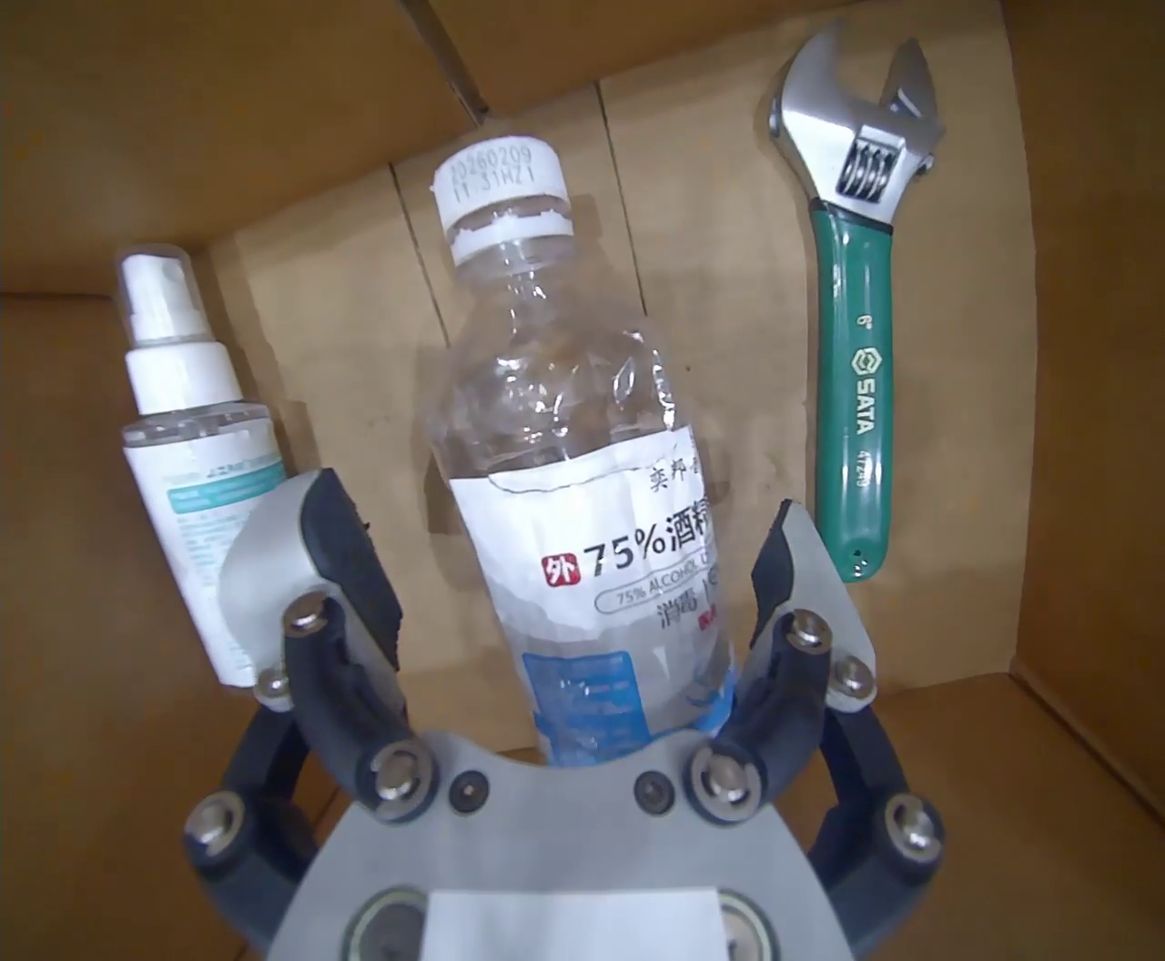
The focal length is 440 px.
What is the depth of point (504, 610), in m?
0.10
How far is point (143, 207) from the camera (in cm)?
10.2
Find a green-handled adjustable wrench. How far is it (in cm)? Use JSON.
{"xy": [857, 363], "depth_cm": 12.2}
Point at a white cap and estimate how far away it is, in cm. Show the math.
Location: (502, 178)
Edges: (438, 210), (563, 178)
Apparent span = √((563 - 438)² + (210 - 178)²) = 129 px
True span ≈ 2.8 cm
Depth = focal length × true span / apparent span = 440 × 2.8 / 129 = 9.6 cm
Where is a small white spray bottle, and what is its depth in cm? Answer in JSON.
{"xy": [195, 456], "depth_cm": 12.5}
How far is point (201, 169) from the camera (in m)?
0.10
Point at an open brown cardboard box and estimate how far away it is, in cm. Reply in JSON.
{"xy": [275, 110], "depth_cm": 8.7}
